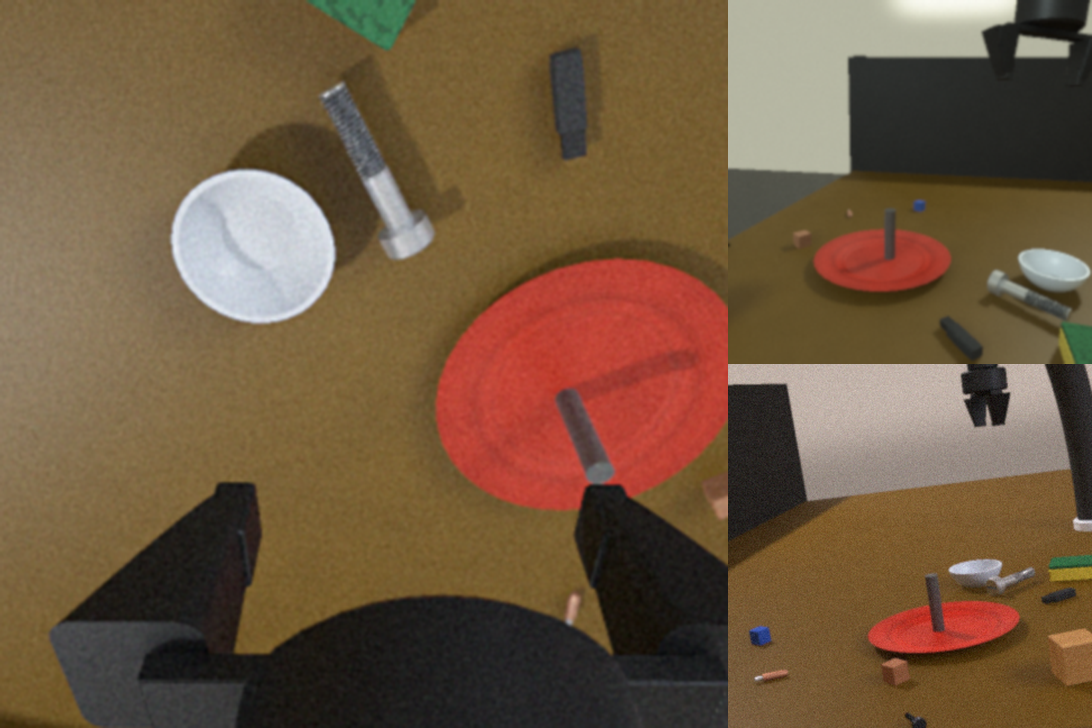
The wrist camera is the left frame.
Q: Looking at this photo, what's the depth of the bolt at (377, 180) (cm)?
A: 35.5 cm.
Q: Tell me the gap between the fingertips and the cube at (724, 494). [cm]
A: 42.3 cm.
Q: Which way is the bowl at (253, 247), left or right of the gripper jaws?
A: Left.
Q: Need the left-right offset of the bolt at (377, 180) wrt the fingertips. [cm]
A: 1.1 cm left.
